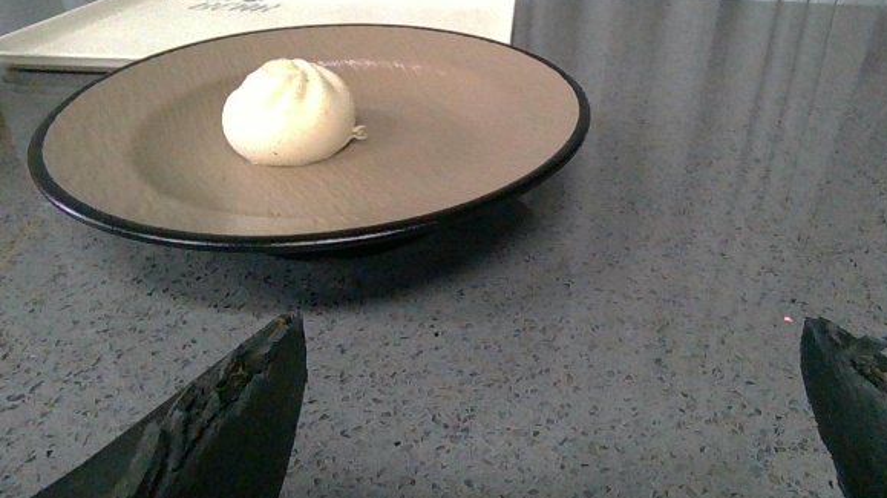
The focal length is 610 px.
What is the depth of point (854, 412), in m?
0.086
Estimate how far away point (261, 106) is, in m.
0.247
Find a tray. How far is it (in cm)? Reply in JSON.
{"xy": [161, 14], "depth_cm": 56.8}
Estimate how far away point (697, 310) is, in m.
0.221
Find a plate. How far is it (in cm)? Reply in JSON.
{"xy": [471, 120], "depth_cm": 30.0}
